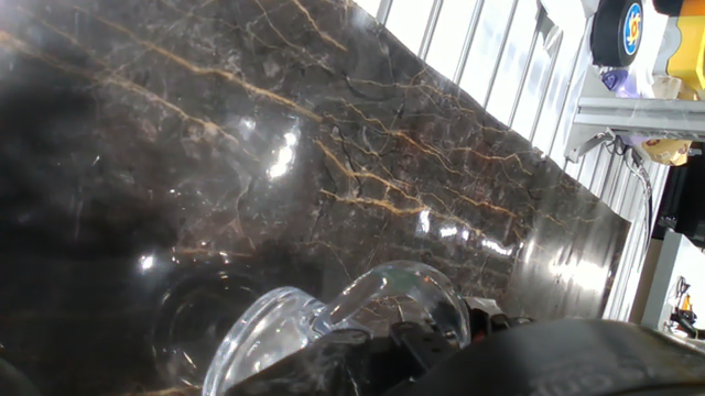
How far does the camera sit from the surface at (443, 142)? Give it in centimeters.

35.4 centimeters.

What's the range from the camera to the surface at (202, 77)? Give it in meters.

0.216 meters.

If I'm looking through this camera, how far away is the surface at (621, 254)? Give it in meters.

0.722 meters.

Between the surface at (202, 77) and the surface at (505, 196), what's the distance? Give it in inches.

11.7 inches.

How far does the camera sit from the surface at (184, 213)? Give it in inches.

8.7 inches.

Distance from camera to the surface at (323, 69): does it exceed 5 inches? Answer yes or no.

Yes.

